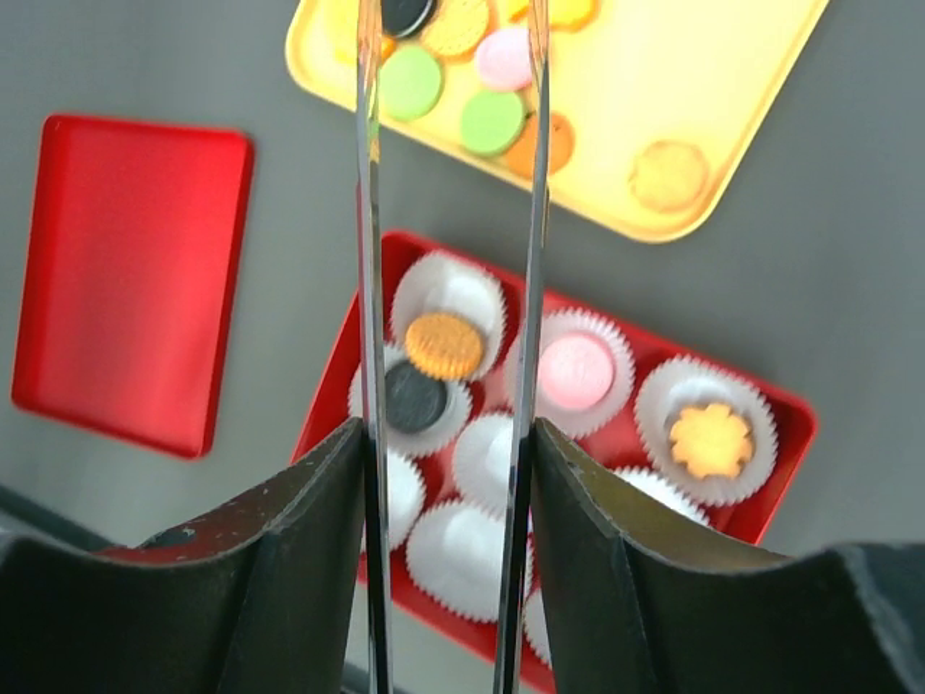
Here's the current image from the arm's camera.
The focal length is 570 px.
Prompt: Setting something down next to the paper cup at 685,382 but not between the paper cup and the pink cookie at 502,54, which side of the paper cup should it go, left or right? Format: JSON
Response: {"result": "right"}

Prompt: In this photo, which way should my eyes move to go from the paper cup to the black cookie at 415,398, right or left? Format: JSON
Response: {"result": "left"}

